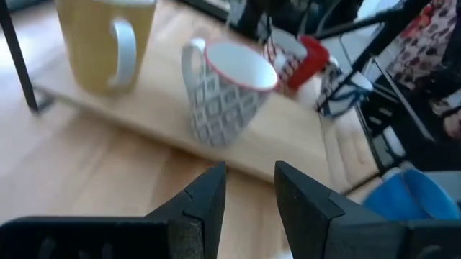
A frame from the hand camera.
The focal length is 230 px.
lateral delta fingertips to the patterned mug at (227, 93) Just about 15 millimetres to the left.
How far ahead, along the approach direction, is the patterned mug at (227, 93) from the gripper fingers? 125 millimetres more.
